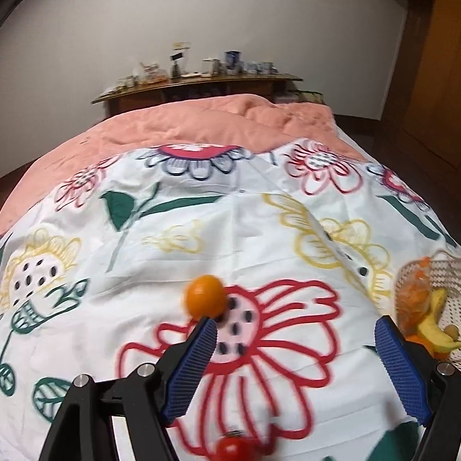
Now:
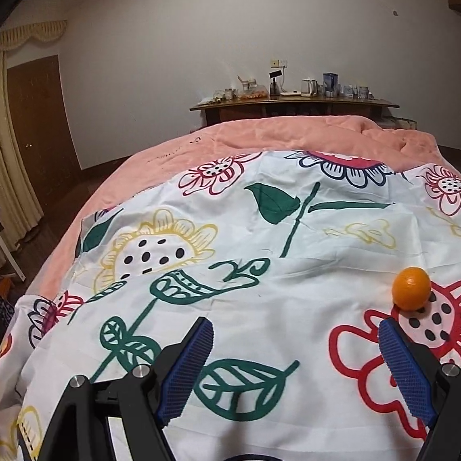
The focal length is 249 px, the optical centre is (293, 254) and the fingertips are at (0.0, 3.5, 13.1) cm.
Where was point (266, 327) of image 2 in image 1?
[72, 348]
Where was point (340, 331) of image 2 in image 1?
[126, 349]
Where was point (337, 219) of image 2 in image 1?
[161, 224]
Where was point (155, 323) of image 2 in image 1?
[11, 351]
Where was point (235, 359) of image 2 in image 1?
[51, 377]
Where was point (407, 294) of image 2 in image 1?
[196, 305]
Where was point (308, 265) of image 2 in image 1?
[112, 283]
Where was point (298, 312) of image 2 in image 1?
[94, 332]
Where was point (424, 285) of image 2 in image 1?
[214, 294]
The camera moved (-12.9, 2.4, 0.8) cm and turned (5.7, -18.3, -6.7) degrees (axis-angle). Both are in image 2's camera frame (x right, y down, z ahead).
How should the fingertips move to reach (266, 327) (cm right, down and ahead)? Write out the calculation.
In image 1: (72, 348)
Lens distortion: too large to triangulate
Estimated depth ≈ 17.8 cm
Right of the camera ≈ -2.0 cm
Down from the camera ≈ 5.4 cm
From the fingertips = (right, down, depth) − fingertips = (-2.0, 5.4, 17.8) − (0.0, 3.5, 13.1) = (-2.0, 1.9, 4.7) cm
Would closing now pinch that exact spot? no
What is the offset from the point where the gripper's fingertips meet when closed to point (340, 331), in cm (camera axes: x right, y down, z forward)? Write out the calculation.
In image 1: (126, 349)
Lens distortion: too large to triangulate
Estimated depth ≈ 18.6 cm
Right of the camera ≈ 3.7 cm
Down from the camera ≈ 6.0 cm
From the fingertips = (right, down, depth) − fingertips = (3.7, 6.0, 18.6) − (0.0, 3.5, 13.1) = (3.7, 2.5, 5.5) cm
Would closing now pinch that exact spot? no
